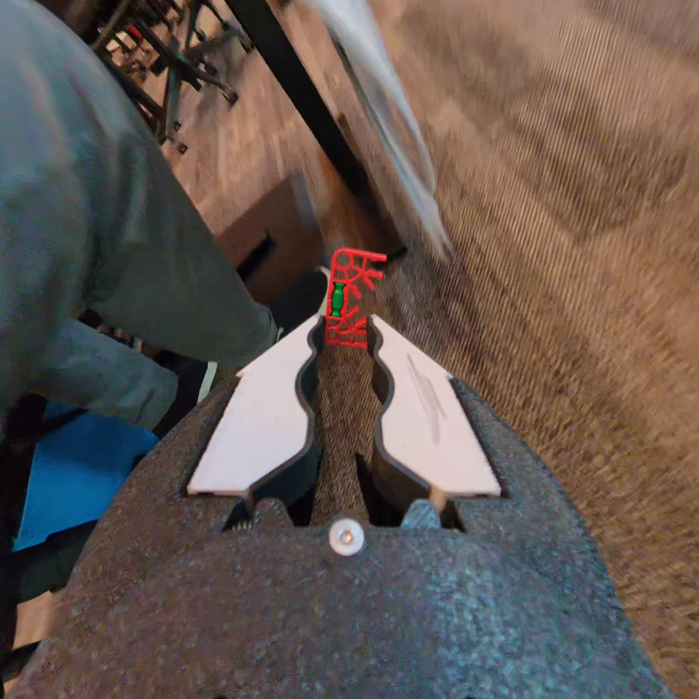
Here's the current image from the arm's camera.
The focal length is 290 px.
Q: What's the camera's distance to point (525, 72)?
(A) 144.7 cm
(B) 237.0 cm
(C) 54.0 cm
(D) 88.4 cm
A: (C) 54.0 cm
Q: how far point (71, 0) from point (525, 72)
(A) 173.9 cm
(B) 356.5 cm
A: (A) 173.9 cm
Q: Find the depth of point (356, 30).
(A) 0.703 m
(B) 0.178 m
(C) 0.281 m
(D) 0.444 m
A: (C) 0.281 m
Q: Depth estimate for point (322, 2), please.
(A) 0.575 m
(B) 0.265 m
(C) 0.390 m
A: (B) 0.265 m
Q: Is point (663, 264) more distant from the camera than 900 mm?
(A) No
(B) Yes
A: (A) No
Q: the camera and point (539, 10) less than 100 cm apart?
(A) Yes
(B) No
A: (A) Yes
